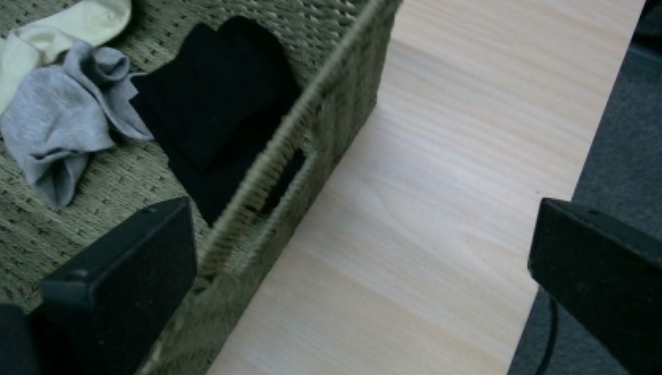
Query: How far back is the grey sock located at <60, 122> relative to the basket located at <330, 98>, as seen by the camera?
[a] 22 mm [b] 42 mm [c] 11 mm [d] 80 mm
Result: [d] 80 mm
Query: How far is the surface at <65, 16> away from the surface at <488, 356>?
[a] 299 mm [b] 895 mm [c] 431 mm [d] 621 mm
Result: [c] 431 mm
Query: Distance between the black sock located at <211, 108> and the grey sock located at <60, 122> please
[a] 244 mm [b] 115 mm
Result: [b] 115 mm
